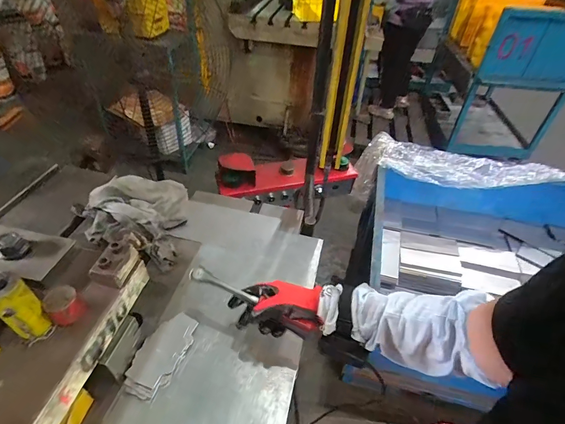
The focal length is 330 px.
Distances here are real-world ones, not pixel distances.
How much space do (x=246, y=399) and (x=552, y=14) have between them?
2.837 m

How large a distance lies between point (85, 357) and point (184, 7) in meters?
2.491

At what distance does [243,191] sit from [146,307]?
0.739m

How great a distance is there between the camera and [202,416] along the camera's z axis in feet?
1.622

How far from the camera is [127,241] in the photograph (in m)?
0.534

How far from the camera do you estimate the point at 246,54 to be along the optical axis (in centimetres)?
256.1

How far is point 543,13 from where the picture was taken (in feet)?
6.895

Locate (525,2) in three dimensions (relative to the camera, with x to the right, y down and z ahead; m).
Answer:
(1.524, -1.318, 2.085)

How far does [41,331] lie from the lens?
1.412 feet

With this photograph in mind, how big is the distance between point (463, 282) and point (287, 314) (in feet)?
4.215

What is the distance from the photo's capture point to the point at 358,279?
213.0 cm

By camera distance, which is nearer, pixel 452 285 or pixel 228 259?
pixel 228 259

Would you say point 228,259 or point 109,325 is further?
point 228,259

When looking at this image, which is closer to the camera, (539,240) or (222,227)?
(222,227)

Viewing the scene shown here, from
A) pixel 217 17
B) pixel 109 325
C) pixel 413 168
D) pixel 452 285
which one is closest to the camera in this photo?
pixel 109 325

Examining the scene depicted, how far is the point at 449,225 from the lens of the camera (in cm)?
174.2

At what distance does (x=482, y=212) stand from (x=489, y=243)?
0.181 m

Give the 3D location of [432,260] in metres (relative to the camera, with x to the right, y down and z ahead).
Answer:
(0.694, 0.225, 1.536)

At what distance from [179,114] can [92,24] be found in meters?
0.735

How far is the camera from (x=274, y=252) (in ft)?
2.411

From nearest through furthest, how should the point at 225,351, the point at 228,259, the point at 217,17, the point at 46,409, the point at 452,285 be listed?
the point at 46,409, the point at 225,351, the point at 228,259, the point at 452,285, the point at 217,17

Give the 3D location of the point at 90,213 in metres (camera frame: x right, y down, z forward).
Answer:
(-0.445, 0.004, 0.769)

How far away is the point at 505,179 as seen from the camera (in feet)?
5.224
